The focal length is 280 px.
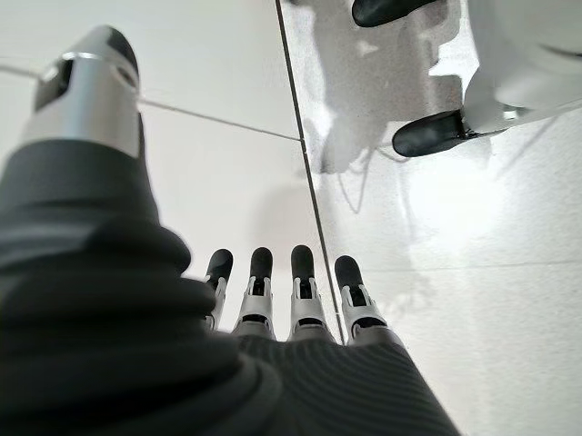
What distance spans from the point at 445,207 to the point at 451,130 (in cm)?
14.5

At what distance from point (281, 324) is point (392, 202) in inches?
13.82

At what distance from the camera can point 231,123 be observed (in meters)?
0.353

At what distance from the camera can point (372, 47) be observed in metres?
0.575

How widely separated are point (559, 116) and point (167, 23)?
60.3cm

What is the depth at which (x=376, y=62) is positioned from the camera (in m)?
0.576

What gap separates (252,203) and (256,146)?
0.088 metres

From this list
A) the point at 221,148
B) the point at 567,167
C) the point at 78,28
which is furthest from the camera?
the point at 567,167

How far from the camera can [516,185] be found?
50.8 centimetres

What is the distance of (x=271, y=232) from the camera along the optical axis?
40.0 cm

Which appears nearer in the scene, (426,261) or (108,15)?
(108,15)

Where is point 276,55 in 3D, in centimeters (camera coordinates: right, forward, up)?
(0.9, 52.4, 26.6)

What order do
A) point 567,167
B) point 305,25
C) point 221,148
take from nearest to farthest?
1. point 221,148
2. point 567,167
3. point 305,25

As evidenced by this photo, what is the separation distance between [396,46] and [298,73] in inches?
7.67

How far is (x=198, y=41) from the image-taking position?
1.040ft

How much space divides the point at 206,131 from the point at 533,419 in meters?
0.754

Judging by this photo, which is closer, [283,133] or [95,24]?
[95,24]

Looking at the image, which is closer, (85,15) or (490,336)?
(85,15)

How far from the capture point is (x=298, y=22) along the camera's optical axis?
62.3cm

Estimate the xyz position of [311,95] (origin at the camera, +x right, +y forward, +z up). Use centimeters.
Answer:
(8.7, 63.0, 23.4)

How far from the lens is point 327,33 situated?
60.5cm

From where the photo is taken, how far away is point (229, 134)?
343 mm

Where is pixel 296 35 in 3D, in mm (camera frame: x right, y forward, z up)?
(52, 629, 362)
